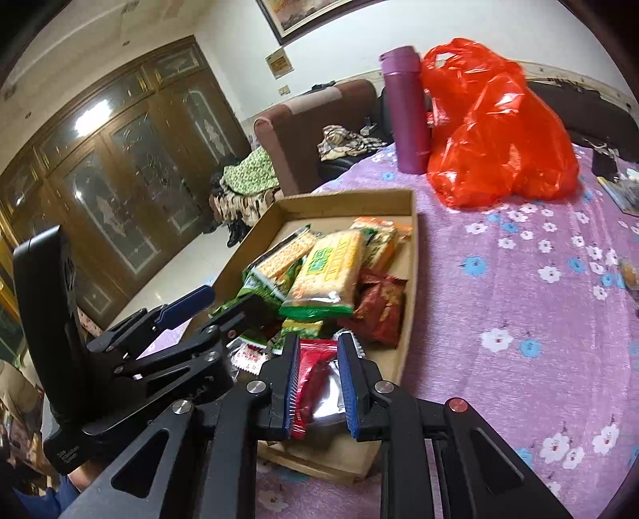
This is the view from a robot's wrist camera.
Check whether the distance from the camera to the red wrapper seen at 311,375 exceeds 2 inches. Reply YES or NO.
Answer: YES
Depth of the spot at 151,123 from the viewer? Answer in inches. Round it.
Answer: ~78 inches
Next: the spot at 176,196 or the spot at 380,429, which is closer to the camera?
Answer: the spot at 380,429
